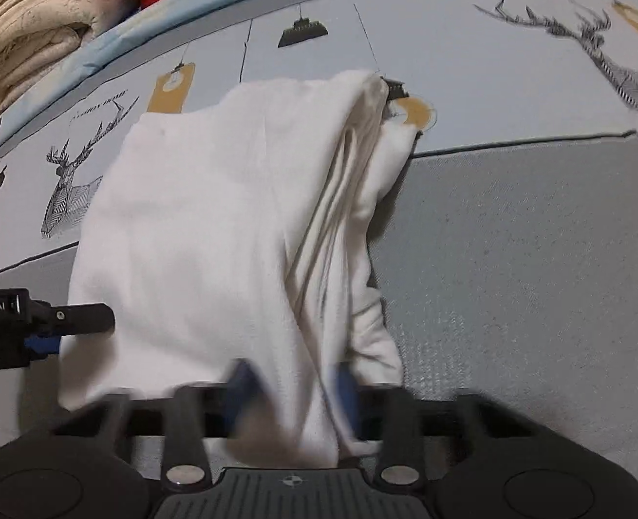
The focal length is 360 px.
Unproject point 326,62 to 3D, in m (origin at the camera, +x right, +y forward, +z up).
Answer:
(0.009, 0.310, 0.187)

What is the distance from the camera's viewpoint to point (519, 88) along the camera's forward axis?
0.24 m

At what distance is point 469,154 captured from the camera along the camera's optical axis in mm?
221

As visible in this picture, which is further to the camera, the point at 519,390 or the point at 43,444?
the point at 519,390

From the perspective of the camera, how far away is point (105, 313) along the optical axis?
0.561ft

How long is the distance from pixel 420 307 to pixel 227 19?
485 millimetres

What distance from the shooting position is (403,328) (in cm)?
18.1

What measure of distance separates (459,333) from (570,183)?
0.13 m

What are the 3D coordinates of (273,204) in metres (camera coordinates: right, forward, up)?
(-0.020, 0.161, 0.025)

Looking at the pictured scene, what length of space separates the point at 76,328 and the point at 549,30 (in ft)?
1.52

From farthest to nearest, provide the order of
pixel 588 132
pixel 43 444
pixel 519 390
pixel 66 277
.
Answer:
pixel 66 277, pixel 588 132, pixel 519 390, pixel 43 444

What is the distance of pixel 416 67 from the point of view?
275 mm

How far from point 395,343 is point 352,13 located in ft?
1.20

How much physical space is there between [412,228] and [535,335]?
0.301 ft

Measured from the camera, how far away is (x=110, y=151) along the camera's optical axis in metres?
0.36

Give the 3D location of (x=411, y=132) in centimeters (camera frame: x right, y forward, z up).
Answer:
(6.4, 23.4, 8.7)

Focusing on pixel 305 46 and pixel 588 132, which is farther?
pixel 305 46

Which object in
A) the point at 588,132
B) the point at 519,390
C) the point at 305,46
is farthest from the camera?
the point at 305,46

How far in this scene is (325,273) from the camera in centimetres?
15.7

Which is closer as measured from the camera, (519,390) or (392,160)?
(519,390)

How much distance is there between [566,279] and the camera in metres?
0.17

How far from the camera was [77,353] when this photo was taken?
169mm

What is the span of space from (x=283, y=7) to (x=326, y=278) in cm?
42.8
